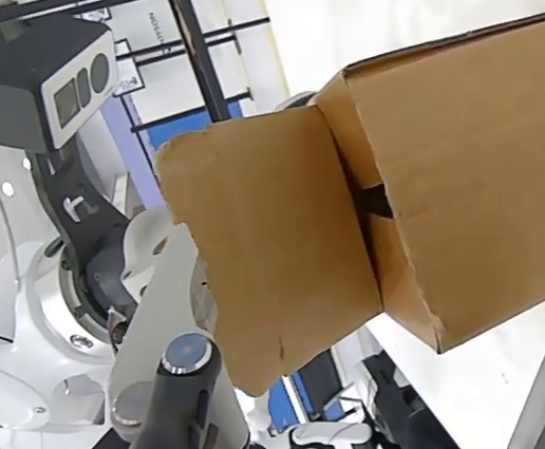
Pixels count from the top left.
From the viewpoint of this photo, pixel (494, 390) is 32.6 centimeters away.
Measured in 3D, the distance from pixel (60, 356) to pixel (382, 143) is 22.8 centimeters.
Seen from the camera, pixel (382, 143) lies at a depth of 12.6 centimeters.
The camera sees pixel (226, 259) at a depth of 18.0 centimeters.
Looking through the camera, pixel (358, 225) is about 19.5 centimeters away.
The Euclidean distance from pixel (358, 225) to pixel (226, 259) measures 5.0 centimeters.
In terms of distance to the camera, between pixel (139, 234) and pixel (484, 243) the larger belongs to pixel (139, 234).
